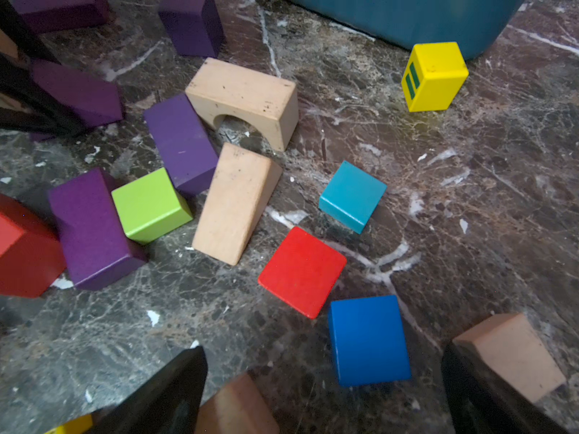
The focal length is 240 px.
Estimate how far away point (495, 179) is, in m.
0.162
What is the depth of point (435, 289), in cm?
13.6
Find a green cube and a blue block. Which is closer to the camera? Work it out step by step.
Green cube: at (152, 210), depth ≈ 13.2 cm
Blue block: at (365, 324), depth ≈ 10.1 cm
Comparison: 10.1 < 13.2
Closer to the camera: blue block
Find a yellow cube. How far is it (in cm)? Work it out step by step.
Location: (435, 74)
Endpoints: (402, 78), (468, 74)
Apparent size = √((468 − 402)² + (78 − 74)²) = 66 px
True size ≈ 4.2 cm
Distance from the camera = focal length × true size / apparent size = 240 × 4.2 / 66 = 15.3 cm
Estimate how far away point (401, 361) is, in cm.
9.7
